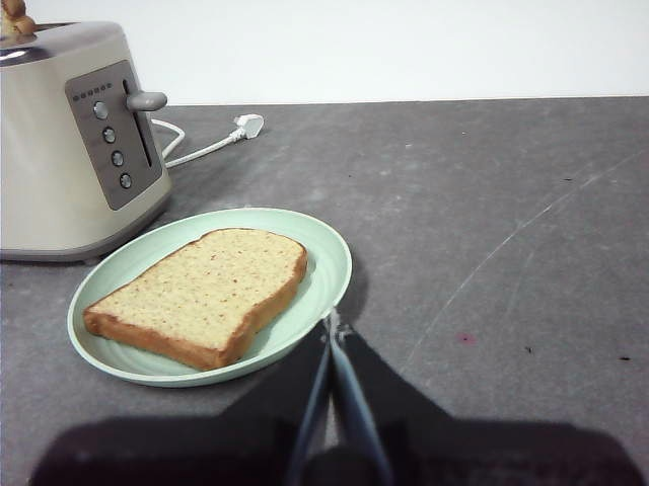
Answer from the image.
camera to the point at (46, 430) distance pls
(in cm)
The depth is 26.0 centimetres.
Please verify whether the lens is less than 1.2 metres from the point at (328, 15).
yes
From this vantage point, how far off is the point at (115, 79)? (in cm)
That's 38.0 centimetres.
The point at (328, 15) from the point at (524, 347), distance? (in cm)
Roughly 58.8 centimetres.
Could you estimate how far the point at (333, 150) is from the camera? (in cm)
Looks like 58.6 centimetres.
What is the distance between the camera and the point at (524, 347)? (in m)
I'd estimate 0.281 metres.
